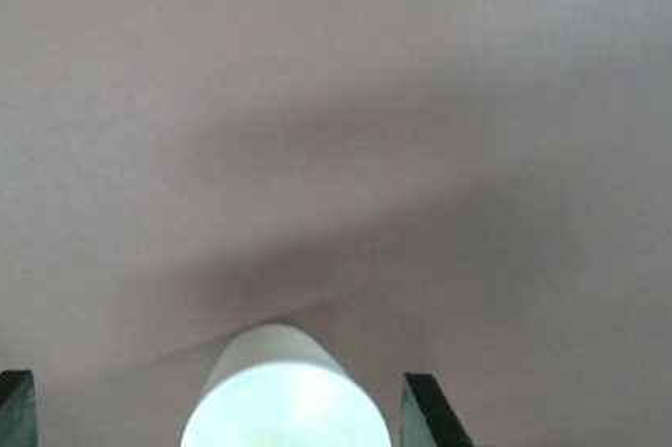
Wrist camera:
**how far r the fingers from the cup at (286, 444)**
My estimate: 3.5 in.

